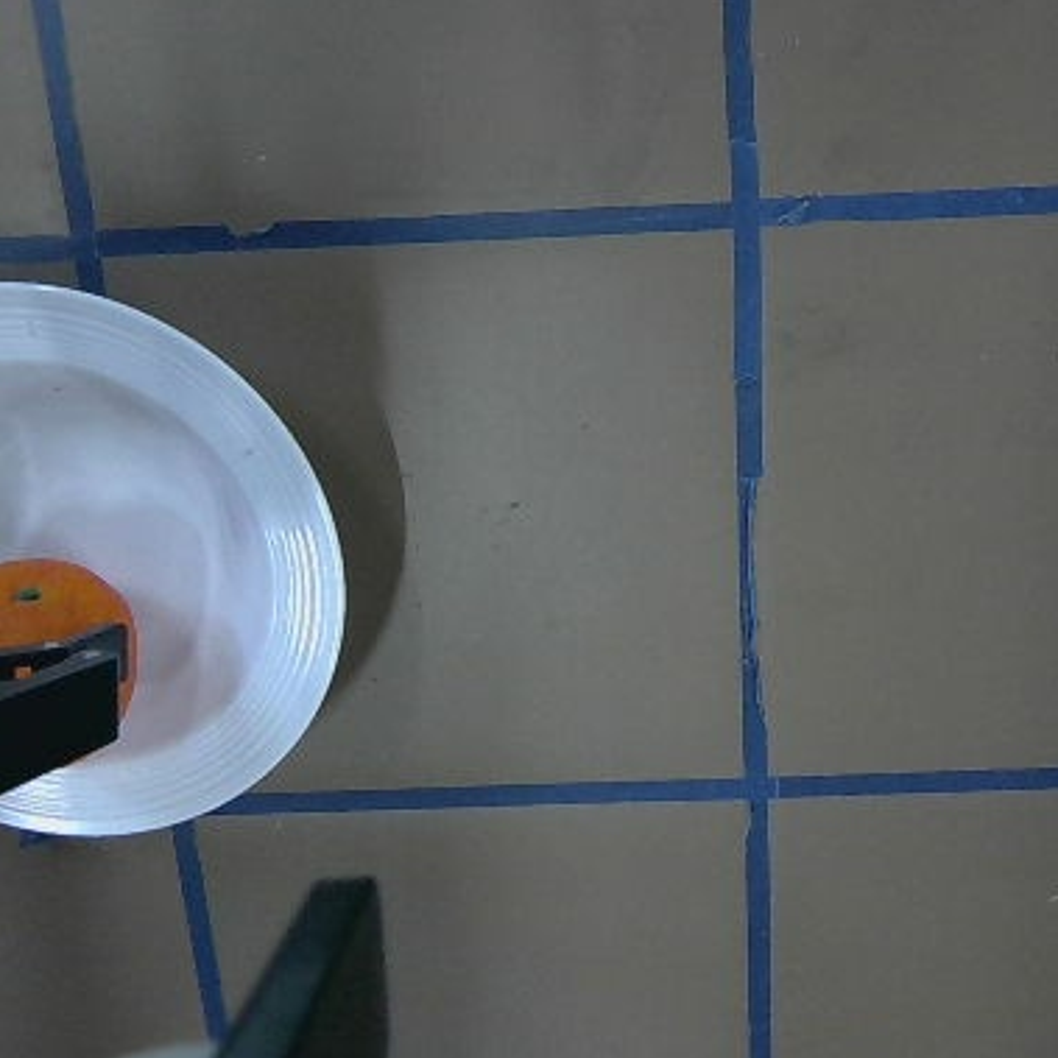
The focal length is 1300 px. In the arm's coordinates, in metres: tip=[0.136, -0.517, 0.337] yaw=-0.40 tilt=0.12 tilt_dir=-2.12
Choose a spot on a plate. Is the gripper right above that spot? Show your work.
Plate: at (73, 431)
Where the gripper would land: (719, 383)
Offset right in the image ≈ -0.242 m
Offset up in the image ≈ -0.010 m
Image right, in the arm's axes = (cos(yaw), sin(yaw)) = (cos(-0.40), sin(-0.40)) = (0.921, -0.389)
Image up, in the arm's axes = (-sin(yaw), cos(yaw)) = (0.389, 0.921)
Move = offset right × image right + offset up × image up = -0.242 × (0.921, -0.389) + (-0.010) × (0.389, 0.921) = (-0.227, 0.085) m
Goal = tip + move = (0.136, -0.517) + (-0.227, 0.085) = (-0.091, -0.432) m
Distance to move = √((-0.227)² + 0.085²) = 0.242 m
Lined up (within 0.02 m)? 0.242 ≥ 0.02, so no
